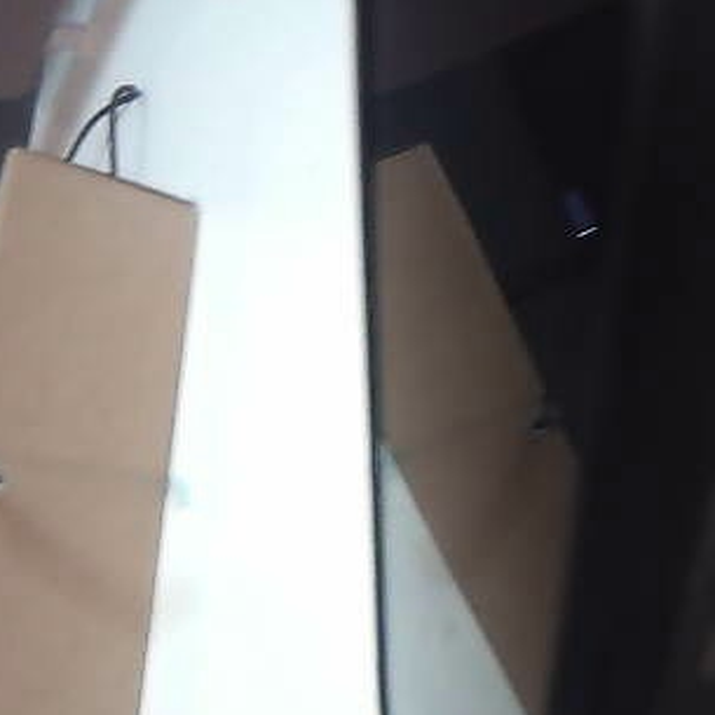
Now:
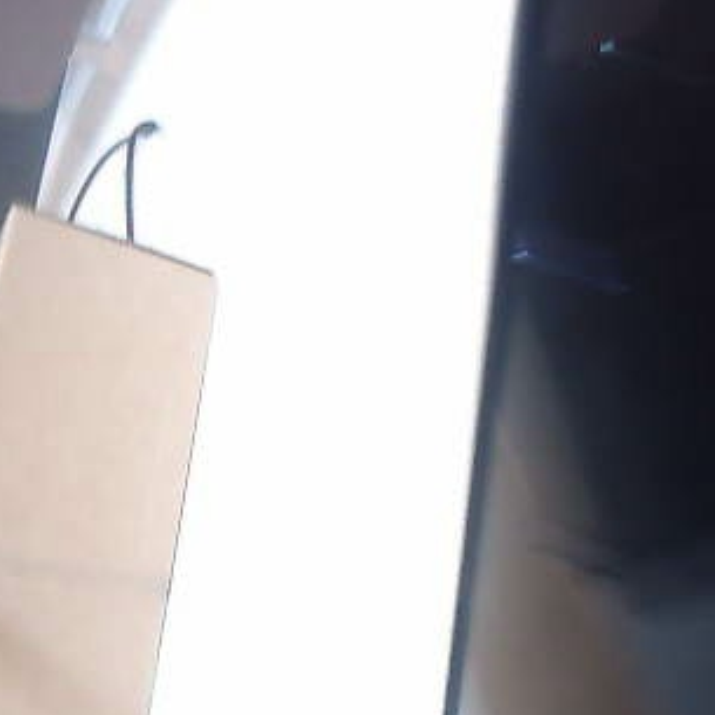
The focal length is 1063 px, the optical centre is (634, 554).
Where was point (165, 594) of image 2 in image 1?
[164, 489]
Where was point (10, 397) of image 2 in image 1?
[17, 314]
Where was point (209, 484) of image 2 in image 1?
[199, 381]
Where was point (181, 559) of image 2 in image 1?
[177, 454]
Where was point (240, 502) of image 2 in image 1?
[227, 387]
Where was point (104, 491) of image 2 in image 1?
[105, 397]
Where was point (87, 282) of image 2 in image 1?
[81, 213]
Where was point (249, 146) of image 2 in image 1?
[222, 86]
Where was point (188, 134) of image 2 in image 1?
[166, 91]
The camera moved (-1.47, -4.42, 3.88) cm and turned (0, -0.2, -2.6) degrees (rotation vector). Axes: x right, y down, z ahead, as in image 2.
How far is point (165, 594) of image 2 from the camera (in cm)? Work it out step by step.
Same point in image 1: (164, 489)
Lens distortion: small
Without the rotation = (164, 489) rotated by (0, 0.2, 2.6) degrees = (172, 468)
Shift in y = 468 − 594 = -126 px
Pixels from centre = 468 − 554 = -86 px
Depth = (focal length × move down − pixels from centre × move ahead) ÷ shift = (1063 × (-4.42) − (-86) × 3.88) ÷ (-126) = (-4698.46 − (-333.68)) ÷ (-126) = -4364.78 ÷ (-126) = 34.6 cm
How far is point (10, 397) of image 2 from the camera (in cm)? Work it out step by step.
Same point in image 1: (17, 314)
Lens distortion: small
Without the rotation = (17, 314) rotated by (0, 0.2, 2.6) degrees = (33, 287)
Shift in y = 287 − 397 = -110 px
Pixels from centre = 287 − 554 = -267 px
Depth = (focal length × move down − pixels from centre × move ahead) ÷ shift = (1063 × (-4.42) − (-267) × 3.88) ÷ (-110) = (-4698.46 − (-1035.96)) ÷ (-110) = -3662.5 ÷ (-110) = 33.3 cm
